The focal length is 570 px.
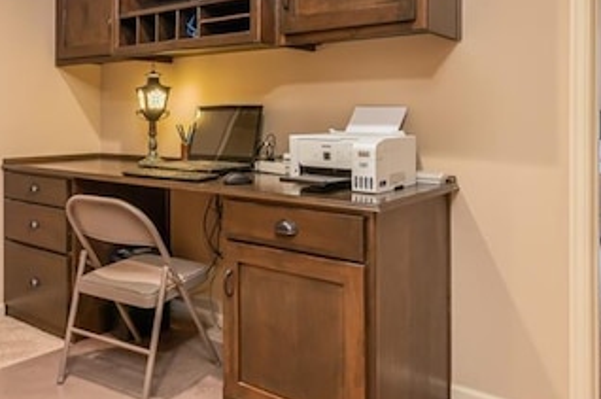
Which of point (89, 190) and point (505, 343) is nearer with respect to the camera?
point (505, 343)

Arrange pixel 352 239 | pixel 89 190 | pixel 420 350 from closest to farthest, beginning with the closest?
pixel 352 239, pixel 420 350, pixel 89 190

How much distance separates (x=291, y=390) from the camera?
1.89 metres

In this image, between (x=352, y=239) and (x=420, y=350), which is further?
(x=420, y=350)

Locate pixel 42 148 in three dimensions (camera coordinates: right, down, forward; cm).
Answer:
(-146, -29, 308)

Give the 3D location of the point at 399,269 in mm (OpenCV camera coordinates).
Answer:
(300, 211, 1855)

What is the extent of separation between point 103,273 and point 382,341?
1109 millimetres

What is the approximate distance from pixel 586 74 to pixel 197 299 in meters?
2.03

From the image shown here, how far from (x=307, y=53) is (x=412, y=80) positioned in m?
0.51

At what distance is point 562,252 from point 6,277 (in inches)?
102

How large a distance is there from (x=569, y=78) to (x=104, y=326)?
2.24m

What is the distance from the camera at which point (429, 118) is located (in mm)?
2210

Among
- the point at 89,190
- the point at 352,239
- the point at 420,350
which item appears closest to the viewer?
the point at 352,239

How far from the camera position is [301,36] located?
213cm

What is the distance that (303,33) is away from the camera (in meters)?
2.08

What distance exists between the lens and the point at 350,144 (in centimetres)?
191

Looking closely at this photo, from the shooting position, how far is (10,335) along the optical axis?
270 centimetres

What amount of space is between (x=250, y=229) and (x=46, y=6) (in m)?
2.06

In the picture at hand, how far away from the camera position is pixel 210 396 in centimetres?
221

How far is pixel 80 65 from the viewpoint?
321 cm

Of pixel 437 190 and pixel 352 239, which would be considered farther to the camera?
pixel 437 190

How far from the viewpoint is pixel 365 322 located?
1.72 meters

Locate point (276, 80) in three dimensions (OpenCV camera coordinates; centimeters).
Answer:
(-11, -55, 260)
